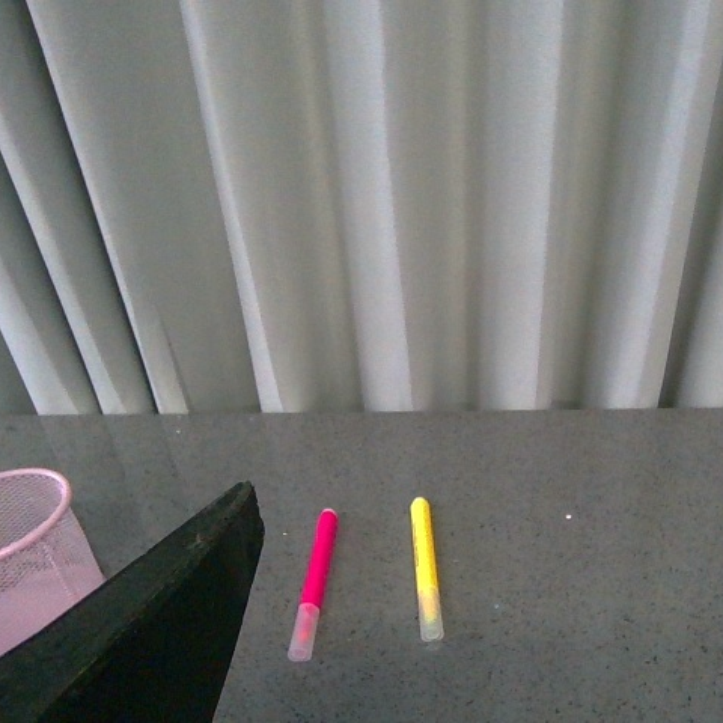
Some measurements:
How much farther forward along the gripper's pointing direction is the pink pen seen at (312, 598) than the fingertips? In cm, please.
Only counting the approach direction, the pink pen seen at (312, 598) is forward of the fingertip plane by 21.2 cm.
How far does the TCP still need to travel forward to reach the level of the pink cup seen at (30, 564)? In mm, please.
The along-axis distance from the fingertips to the pink cup seen at (30, 564) works out to 178 mm.
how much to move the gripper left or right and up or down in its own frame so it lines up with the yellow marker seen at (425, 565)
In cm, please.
To line the gripper up with the yellow marker seen at (425, 565) in its own frame, it should move 2.6 cm to the left and 28.7 cm down.
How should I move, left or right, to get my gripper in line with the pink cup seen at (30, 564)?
For alignment with the pink cup seen at (30, 564), the direction of travel is left.
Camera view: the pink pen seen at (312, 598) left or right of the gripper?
Relative to the end effector, the pink pen seen at (312, 598) falls on the left.
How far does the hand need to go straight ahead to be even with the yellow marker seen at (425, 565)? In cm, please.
In the gripper's forward direction, the gap from the tips to the yellow marker seen at (425, 565) measures 24.3 cm.
